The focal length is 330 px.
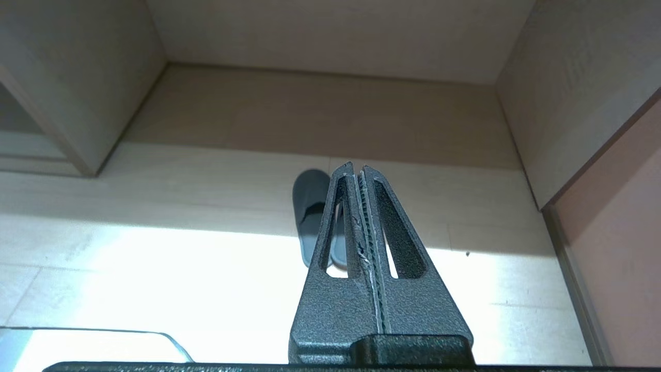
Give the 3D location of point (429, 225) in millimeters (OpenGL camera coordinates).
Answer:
(238, -94, -824)

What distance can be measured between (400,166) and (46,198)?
0.921m

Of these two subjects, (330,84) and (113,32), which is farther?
(330,84)

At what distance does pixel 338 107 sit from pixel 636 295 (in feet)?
2.732

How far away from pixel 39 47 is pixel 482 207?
1059 millimetres

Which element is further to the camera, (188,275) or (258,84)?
(258,84)

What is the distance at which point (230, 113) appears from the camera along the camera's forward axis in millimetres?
1031

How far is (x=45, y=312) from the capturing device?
0.678m

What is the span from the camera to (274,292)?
2.360 feet

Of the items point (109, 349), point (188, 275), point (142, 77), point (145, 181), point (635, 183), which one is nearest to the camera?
point (109, 349)

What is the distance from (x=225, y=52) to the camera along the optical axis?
112.6 cm

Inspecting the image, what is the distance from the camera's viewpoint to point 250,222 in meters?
0.817

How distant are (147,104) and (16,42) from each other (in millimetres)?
415

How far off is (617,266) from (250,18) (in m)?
1.116

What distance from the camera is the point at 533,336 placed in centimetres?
67.7

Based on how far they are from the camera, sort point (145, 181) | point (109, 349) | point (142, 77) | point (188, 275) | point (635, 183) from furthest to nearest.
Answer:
1. point (142, 77)
2. point (145, 181)
3. point (188, 275)
4. point (635, 183)
5. point (109, 349)

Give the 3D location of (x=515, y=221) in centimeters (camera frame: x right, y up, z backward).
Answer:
(45.7, -8.6, -83.6)

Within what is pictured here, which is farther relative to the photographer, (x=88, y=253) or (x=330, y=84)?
(x=330, y=84)

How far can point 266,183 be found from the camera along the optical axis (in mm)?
887

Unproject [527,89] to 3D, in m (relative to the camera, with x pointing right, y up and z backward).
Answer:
(0.550, 0.276, -0.944)

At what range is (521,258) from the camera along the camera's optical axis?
30.64 inches

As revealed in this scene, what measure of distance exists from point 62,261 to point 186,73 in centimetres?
69.0

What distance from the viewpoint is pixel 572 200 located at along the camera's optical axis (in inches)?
29.87
